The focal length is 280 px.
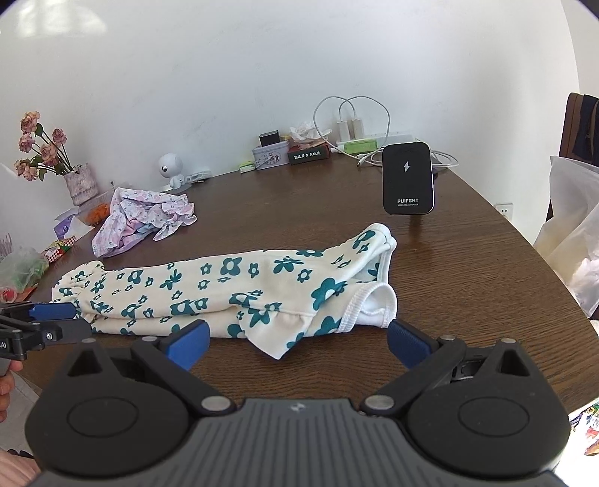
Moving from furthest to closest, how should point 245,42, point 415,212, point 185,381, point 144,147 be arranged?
1. point 144,147
2. point 245,42
3. point 415,212
4. point 185,381

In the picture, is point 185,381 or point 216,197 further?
point 216,197

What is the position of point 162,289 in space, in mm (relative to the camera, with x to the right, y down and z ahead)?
(-159, 40, 297)

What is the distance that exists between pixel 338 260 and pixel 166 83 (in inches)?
34.78

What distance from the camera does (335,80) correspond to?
68.1cm

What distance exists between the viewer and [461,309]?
200 mm

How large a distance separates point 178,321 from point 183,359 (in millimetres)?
173

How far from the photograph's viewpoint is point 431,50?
574 mm

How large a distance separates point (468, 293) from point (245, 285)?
0.686ft

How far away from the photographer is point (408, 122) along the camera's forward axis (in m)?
0.710

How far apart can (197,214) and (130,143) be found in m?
0.603

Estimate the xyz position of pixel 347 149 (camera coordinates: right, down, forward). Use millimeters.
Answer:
(129, -282, 704)

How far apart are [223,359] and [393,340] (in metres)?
0.155

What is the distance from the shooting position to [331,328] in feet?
0.672

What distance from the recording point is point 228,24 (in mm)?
609

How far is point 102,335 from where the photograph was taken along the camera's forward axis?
279 millimetres

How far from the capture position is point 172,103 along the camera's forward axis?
764 mm

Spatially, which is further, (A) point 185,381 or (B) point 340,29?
(B) point 340,29

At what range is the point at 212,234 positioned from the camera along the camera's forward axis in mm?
451

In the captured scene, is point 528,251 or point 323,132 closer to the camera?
point 528,251

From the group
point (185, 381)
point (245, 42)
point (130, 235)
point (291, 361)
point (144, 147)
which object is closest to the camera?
point (185, 381)

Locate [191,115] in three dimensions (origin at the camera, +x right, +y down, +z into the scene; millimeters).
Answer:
(-350, -454, 783)

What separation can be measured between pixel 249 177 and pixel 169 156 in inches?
11.69
